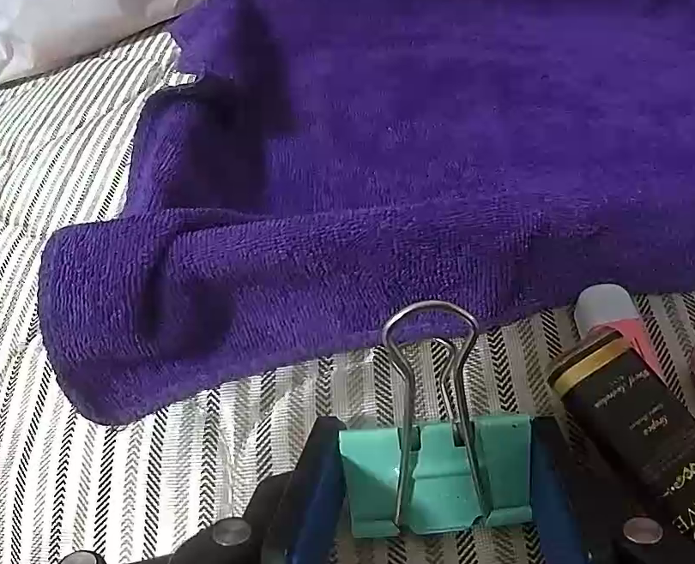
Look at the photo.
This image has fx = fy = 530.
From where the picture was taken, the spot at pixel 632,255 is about 12.5 cm away.
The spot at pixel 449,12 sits 25.4 cm from the camera.
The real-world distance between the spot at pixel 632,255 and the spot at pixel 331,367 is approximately 8.7 cm.
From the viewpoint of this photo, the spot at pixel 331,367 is 14.1 cm away.
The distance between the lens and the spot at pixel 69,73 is 30.4 cm.
